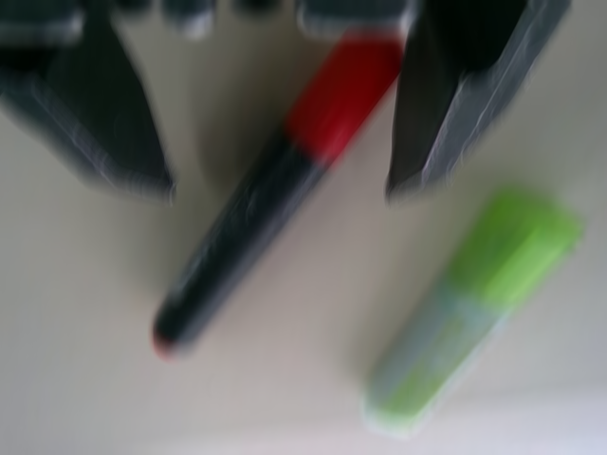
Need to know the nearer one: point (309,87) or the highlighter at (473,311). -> Point (309,87).
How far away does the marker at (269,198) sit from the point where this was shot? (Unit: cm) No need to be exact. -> 11 centimetres.
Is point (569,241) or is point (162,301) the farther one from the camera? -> Point (162,301).
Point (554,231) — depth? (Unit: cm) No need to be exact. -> 10 centimetres.
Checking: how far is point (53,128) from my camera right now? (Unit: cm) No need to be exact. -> 6 centimetres.
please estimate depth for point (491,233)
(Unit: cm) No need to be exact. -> 11 centimetres.
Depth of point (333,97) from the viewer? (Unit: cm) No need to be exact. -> 9 centimetres.
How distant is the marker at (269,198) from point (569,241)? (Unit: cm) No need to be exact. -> 9 centimetres.
